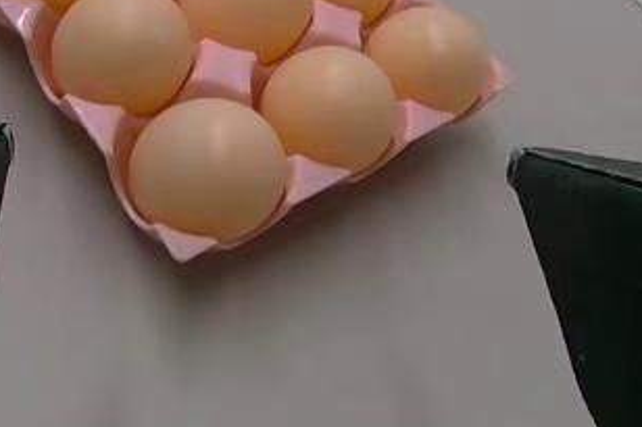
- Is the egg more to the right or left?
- left
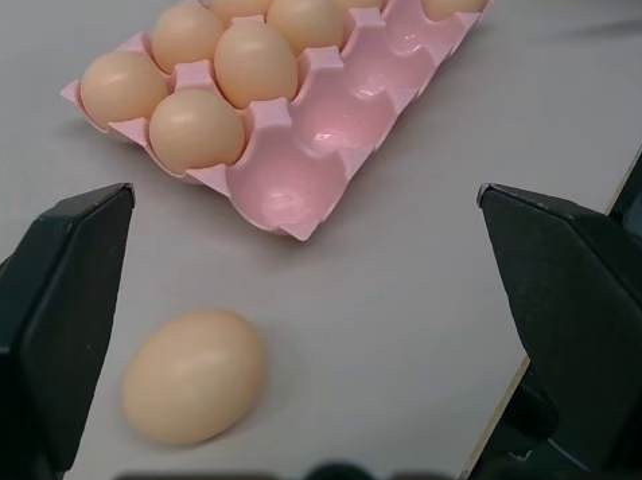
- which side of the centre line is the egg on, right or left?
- left
